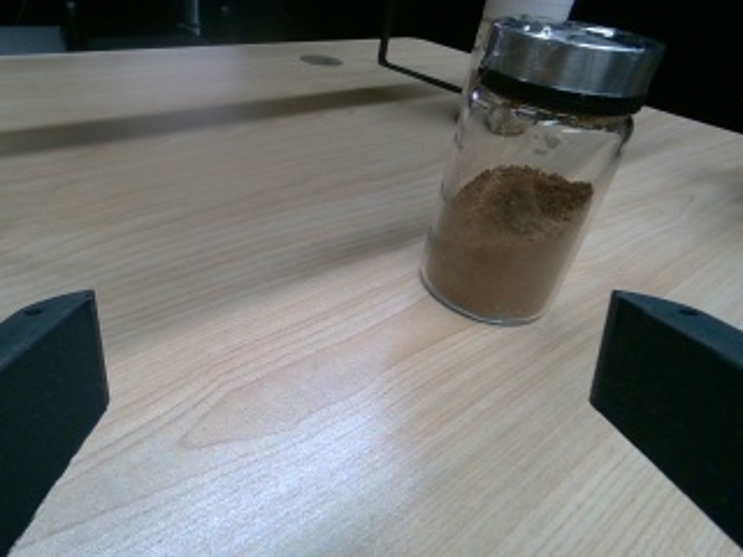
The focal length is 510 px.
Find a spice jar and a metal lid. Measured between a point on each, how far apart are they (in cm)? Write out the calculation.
Spice jar: at (556, 98), depth ≈ 19.6 cm
Metal lid: at (586, 61), depth ≈ 18.5 cm
Difference across the image ≈ 1.2 cm
Depth difference = 19.6 - 18.5 = 1.1 cm
Distance = sqrt(difference across the image^2 + depth difference^2) = sqrt(1.2^2 + 1.1^2) = 1.6 cm
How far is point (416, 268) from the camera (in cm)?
29.0
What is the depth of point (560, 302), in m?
0.27
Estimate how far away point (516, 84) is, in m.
0.20
